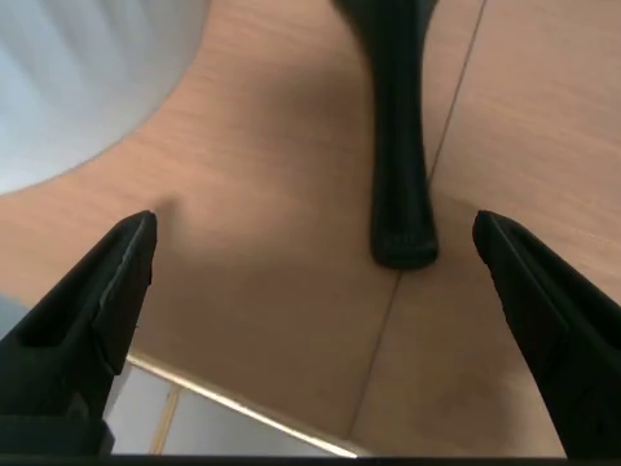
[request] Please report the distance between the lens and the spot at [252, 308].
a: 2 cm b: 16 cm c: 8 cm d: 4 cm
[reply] b
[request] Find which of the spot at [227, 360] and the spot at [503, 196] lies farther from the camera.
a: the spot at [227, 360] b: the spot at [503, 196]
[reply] b
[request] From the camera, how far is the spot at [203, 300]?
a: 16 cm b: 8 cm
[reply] a
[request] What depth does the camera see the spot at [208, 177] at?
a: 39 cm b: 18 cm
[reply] b
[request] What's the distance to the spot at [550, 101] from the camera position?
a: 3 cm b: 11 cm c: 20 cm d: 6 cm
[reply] c
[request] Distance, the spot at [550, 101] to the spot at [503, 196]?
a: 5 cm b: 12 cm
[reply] a
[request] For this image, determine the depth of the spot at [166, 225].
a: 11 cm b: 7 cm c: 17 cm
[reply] c
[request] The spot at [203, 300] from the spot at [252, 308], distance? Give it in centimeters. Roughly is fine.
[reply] 2 cm
